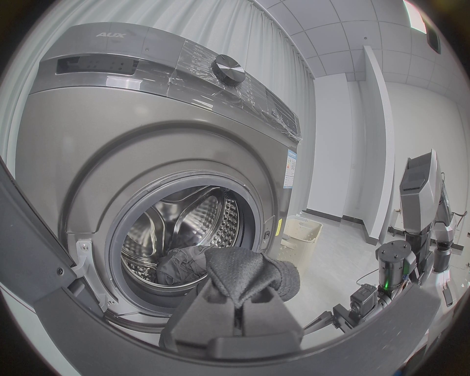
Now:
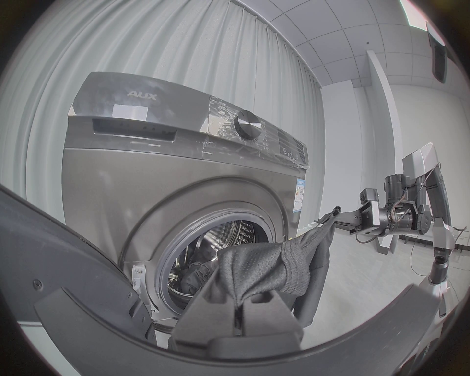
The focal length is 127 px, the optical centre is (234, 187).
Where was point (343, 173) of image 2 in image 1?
[333, 164]
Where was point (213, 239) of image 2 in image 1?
[196, 224]
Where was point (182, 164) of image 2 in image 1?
[140, 100]
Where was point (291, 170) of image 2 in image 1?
[281, 136]
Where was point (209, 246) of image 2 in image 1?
[191, 231]
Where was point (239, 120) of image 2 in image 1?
[219, 65]
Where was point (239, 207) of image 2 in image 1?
[215, 169]
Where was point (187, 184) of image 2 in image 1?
[144, 125]
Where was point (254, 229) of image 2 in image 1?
[238, 207]
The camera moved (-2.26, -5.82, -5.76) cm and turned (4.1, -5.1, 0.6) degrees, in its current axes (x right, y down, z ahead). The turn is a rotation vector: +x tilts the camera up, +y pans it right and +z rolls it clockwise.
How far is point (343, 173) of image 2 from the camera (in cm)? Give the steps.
Same point in image 1: (333, 164)
Lens distortion: too large to triangulate
Estimated depth ≈ 182.7 cm
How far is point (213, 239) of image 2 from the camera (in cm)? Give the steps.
Same point in image 1: (196, 224)
Lens distortion: small
Without the rotation = (196, 224) rotated by (-4.1, 5.1, -0.6) degrees = (208, 233)
Disparity in y = 233 − 239 = -6 px, too small to triangulate
Estimated depth ≈ 58.8 cm
